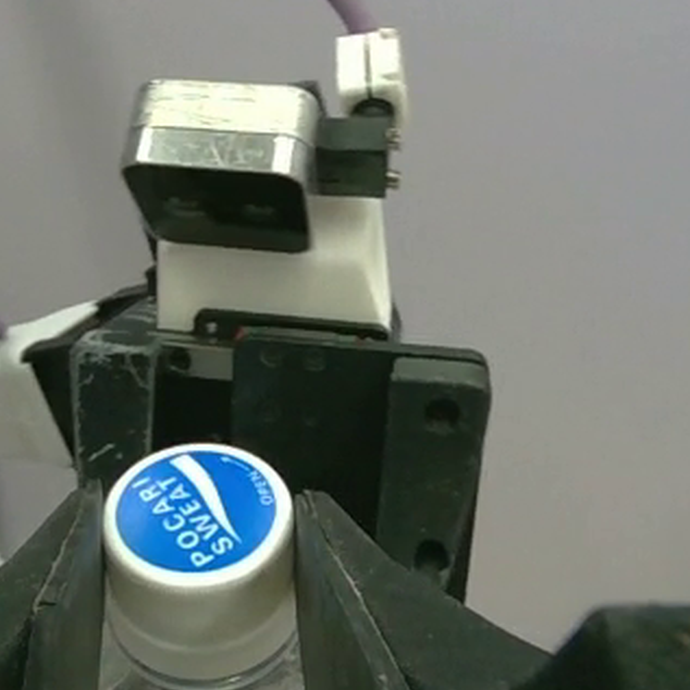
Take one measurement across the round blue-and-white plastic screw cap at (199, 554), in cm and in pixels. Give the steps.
Actual size: about 3.3 cm
Edge pixels: (199, 445), (199, 682)
Size in the image = 682 - 445 = 237 px
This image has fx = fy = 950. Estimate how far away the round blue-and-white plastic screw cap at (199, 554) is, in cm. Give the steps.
Depth = focal length * actual size / size in the image = 950 * 3.3 / 237 = 13.2 cm
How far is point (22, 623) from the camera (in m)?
0.083
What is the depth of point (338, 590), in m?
0.096
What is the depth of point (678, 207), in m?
0.604
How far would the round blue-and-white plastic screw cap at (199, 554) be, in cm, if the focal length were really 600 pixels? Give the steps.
Depth = focal length * actual size / size in the image = 600 * 3.3 / 237 = 8.4 cm
